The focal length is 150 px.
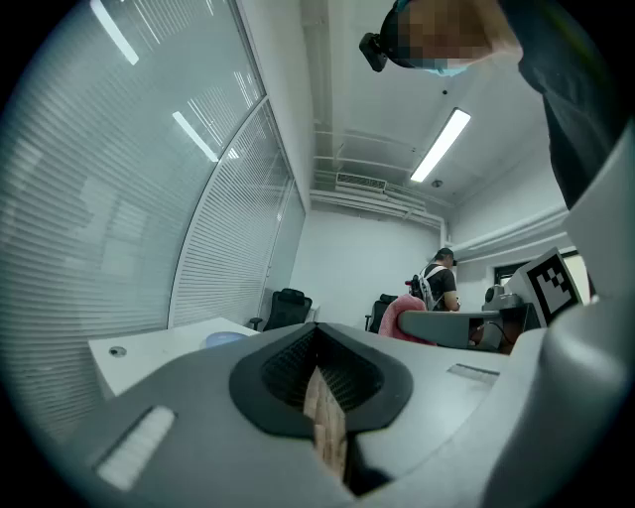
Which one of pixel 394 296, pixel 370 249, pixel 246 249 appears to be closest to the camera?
pixel 246 249

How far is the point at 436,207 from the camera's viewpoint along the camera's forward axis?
9.245ft

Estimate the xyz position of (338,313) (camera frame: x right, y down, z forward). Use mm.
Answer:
(406, 1146, 2649)

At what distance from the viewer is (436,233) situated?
3.05 metres

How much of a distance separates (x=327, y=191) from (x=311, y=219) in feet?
2.15

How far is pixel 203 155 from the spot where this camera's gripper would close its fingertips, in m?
0.90

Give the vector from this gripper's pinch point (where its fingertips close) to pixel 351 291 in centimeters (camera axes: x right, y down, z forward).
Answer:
(65.0, 69.9, 263.0)

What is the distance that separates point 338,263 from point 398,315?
2727mm

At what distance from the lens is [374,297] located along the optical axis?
2721 mm

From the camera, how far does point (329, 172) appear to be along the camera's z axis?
2824 mm

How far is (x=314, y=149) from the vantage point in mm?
2385

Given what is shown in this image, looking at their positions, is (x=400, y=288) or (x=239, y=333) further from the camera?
(x=400, y=288)

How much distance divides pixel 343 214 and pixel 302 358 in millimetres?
3171

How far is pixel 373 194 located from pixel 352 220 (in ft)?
2.24

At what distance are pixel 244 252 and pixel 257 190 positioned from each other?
526mm

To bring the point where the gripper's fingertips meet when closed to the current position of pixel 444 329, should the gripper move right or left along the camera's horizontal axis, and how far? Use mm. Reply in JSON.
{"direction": "right", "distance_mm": 104}

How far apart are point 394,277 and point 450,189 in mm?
2160

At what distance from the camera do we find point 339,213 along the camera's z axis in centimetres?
308.8

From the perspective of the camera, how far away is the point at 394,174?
2567 millimetres

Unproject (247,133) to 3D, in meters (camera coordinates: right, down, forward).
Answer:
(-0.479, -0.817, 0.819)

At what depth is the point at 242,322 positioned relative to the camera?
1.26 metres

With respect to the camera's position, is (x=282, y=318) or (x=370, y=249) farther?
(x=370, y=249)

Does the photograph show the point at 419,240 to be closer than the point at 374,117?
No

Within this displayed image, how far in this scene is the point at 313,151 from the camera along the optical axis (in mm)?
2381

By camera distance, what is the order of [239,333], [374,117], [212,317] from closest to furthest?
1. [239,333]
2. [212,317]
3. [374,117]

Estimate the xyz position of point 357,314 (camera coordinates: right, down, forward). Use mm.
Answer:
(768, 1182, 2650)

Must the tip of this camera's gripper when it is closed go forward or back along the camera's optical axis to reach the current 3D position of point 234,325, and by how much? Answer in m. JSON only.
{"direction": "forward", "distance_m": 0.718}
